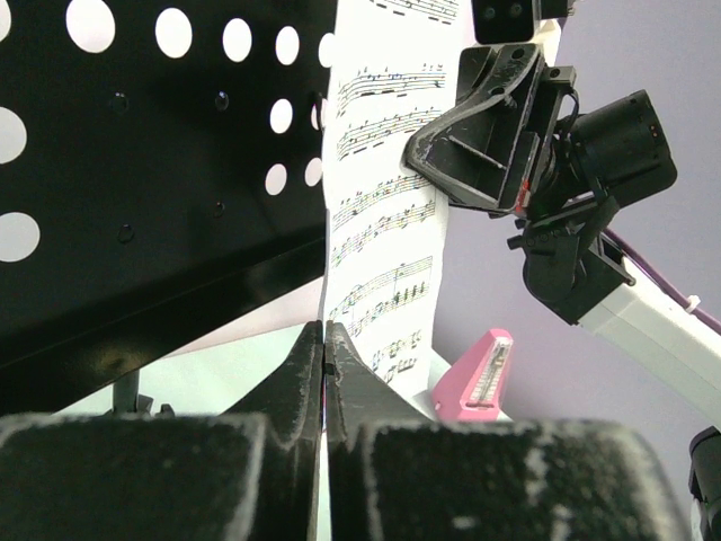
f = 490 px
<question>If I'm looking through this camera, how far away is the surface at (x=152, y=179)?
(A) 5.7 inches
(B) 3.3 inches
(C) 9.8 inches</question>
<answer>C</answer>
<question>Tell me the distance from the viewpoint to the surface at (x=414, y=78).
(A) 9.2 inches
(B) 32.7 inches
(C) 17.4 inches</question>
<answer>A</answer>
<question>Could you estimate how far the surface at (x=198, y=459) is from the camera?
(A) 3.4 inches
(B) 1.2 inches
(C) 0.7 inches
(D) 2.1 inches</question>
<answer>B</answer>
<question>What is the Euclidean distance between the surface at (x=414, y=78) and the surface at (x=415, y=189)?
(A) 0.8 inches
(B) 0.5 inches
(C) 1.3 inches
(D) 2.2 inches</question>
<answer>D</answer>
<question>How far back from the surface at (x=478, y=445) is the surface at (x=242, y=388) along the optical axis?
(A) 31.4 inches
(B) 58.2 inches</question>
<answer>A</answer>
<question>Compare the surface at (x=415, y=189) with the surface at (x=18, y=373): which one is closer to the camera?
(A) the surface at (x=18, y=373)
(B) the surface at (x=415, y=189)</question>
<answer>A</answer>
<question>How distant is the surface at (x=18, y=373) from the surface at (x=198, y=459)?
(A) 5.6 inches
(B) 9.1 inches
(C) 3.5 inches</question>
<answer>B</answer>
